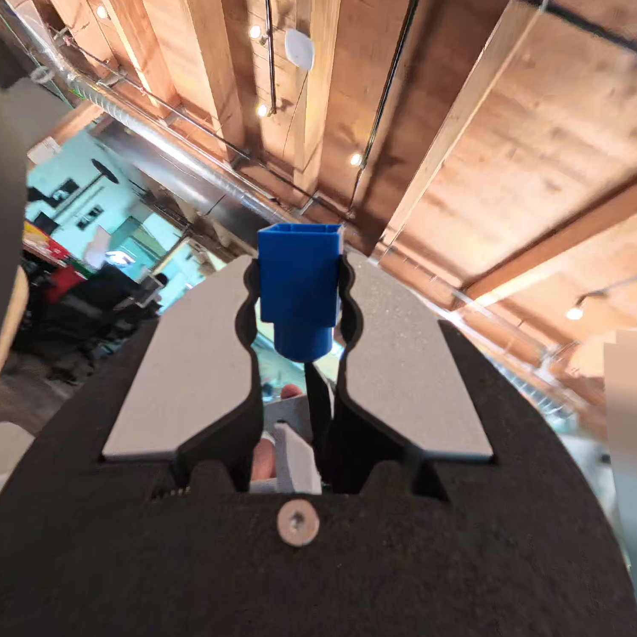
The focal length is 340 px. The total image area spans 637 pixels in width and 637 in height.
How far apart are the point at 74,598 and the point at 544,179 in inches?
129.27

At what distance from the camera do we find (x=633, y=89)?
1.853m

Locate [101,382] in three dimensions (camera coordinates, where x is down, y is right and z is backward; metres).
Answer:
(0.014, -0.048, -0.075)

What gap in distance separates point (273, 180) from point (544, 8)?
3771 millimetres

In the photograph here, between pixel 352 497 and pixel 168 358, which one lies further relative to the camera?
pixel 168 358

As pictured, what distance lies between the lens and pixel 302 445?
0.599 feet

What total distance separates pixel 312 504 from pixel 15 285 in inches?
18.92

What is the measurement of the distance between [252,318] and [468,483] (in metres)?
0.067

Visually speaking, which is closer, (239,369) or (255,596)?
(255,596)

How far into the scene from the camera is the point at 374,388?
0.076 meters

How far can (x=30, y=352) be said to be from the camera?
2965mm

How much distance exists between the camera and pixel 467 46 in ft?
6.880

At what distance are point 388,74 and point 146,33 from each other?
3.151 m

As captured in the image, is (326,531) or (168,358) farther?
(168,358)

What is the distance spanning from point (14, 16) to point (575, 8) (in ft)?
19.412

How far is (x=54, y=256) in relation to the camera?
9.226 feet

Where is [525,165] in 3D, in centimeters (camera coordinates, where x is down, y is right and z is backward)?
(-117.8, 156.3, -258.1)

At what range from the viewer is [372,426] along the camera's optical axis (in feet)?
0.229

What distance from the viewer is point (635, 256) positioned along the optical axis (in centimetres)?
274.3

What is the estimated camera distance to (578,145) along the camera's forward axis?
7.412 ft

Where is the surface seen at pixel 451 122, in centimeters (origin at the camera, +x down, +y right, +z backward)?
(-132.8, 88.2, -222.7)
